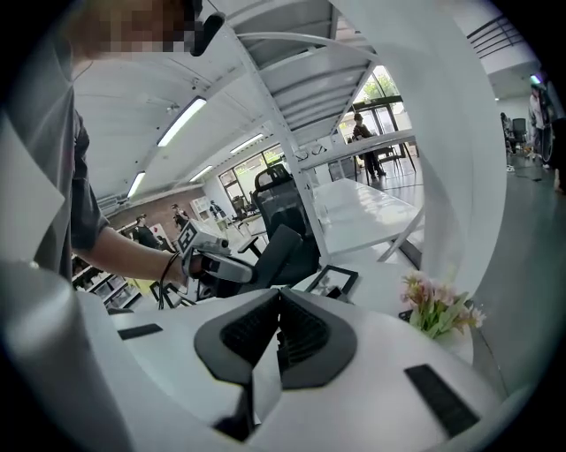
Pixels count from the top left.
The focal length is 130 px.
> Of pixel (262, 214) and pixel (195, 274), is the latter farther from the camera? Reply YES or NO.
NO
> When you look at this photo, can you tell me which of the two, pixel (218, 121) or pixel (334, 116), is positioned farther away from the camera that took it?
pixel (218, 121)
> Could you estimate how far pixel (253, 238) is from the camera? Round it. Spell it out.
one hundred thirteen centimetres
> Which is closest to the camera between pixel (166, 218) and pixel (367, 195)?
pixel (367, 195)
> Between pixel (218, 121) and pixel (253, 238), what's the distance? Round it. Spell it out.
three hundred seven centimetres
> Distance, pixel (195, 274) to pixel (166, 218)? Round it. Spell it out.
five hundred forty-five centimetres
